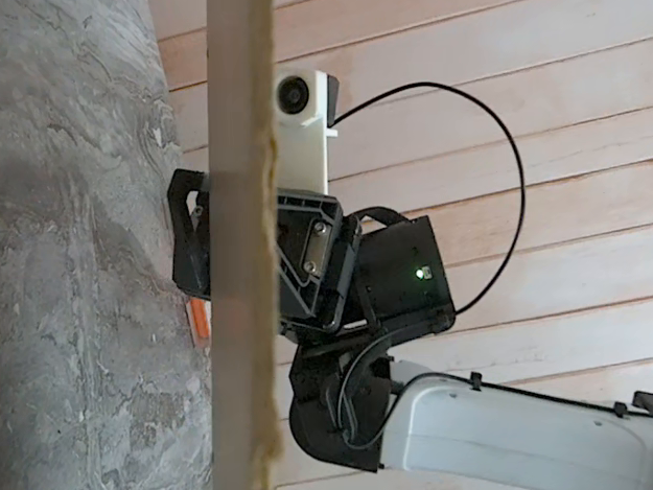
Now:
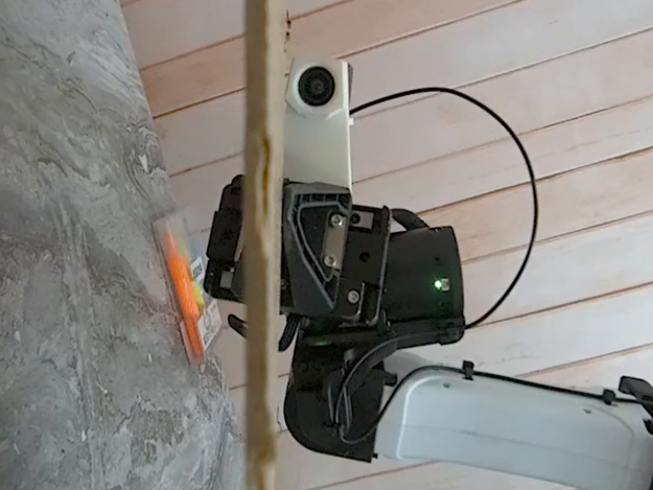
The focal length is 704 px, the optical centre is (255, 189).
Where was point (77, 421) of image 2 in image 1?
[76, 401]
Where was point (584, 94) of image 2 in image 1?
[618, 92]
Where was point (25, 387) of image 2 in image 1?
[22, 363]
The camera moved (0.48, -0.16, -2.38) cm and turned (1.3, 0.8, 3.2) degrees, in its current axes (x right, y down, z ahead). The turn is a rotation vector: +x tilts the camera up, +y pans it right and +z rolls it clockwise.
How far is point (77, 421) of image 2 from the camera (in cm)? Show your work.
Same point in image 1: (76, 401)
Lens distortion: small, but non-square pixels can throw off triangulation
Depth ≈ 44.2 cm
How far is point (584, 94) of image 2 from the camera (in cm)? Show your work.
Same point in image 1: (618, 92)
Lens distortion: small
With the camera's turn undone = (618, 92) rotated by (-1.3, -0.8, -3.2) degrees = (599, 89)
Shift in x = 599 − 584 = 15 px
Pixels from centre = 599 − 255 = 344 px
Depth = (focal length × move right − pixels from centre × move ahead) / shift = (704 × 0.48 − 344 × (-2.38)) / 15 = (337.92 − (-818.72)) / 15 = 1156.64 / 15 = 77.1 cm
